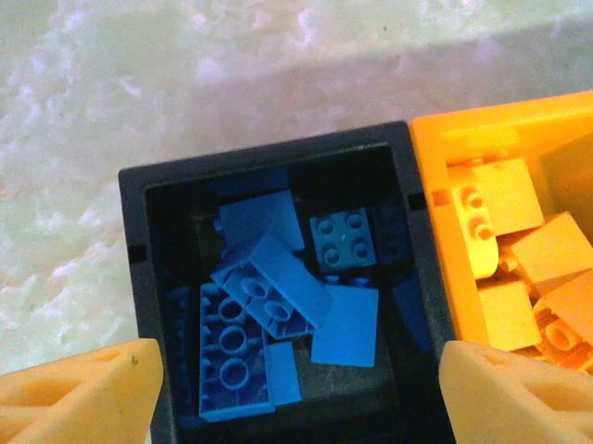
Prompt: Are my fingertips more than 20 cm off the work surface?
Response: no

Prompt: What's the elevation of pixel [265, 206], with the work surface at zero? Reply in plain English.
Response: It's 3.4 cm up.

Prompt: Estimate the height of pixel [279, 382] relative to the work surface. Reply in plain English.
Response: Its height is 2.0 cm.

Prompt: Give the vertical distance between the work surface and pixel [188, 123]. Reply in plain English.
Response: It's 0.0 cm up.

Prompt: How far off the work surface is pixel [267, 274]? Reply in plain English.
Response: It's 6.0 cm up.

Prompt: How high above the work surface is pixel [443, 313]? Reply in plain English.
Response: It's 7.9 cm up.

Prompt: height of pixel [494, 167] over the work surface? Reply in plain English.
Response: It's 3.4 cm up.

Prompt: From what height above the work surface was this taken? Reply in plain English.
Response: It's 22.1 cm up.

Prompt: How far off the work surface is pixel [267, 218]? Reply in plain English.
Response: It's 3.4 cm up.

